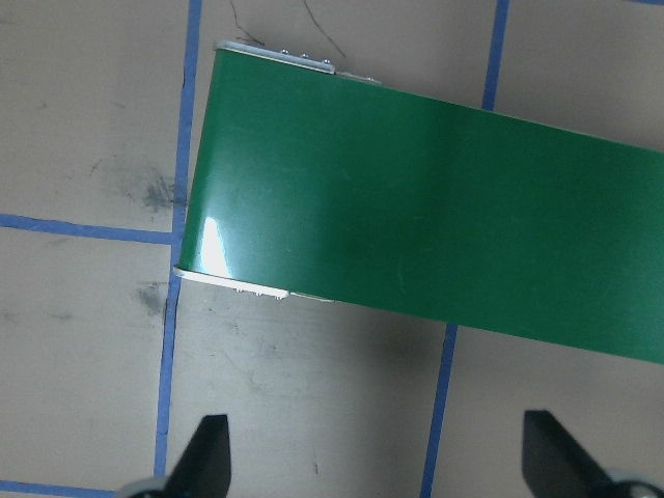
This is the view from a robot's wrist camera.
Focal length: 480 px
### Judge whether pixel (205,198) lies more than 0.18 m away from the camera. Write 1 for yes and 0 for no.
1

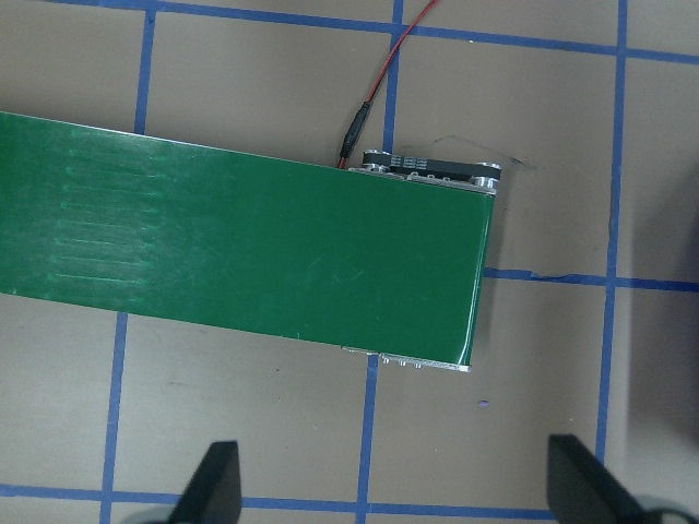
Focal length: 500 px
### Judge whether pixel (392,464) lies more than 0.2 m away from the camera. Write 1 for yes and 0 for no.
1

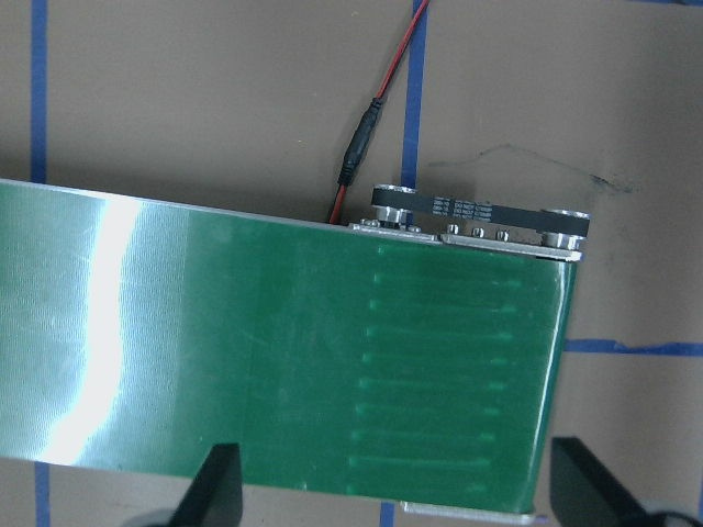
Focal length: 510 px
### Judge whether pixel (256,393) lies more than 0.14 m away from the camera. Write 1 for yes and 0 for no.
1

